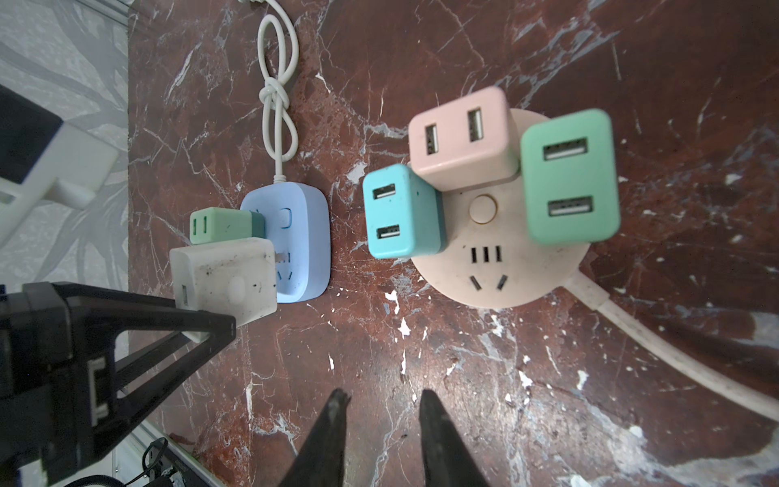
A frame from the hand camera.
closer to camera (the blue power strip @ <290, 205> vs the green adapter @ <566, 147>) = The green adapter.
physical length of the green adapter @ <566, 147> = 4.0 cm.
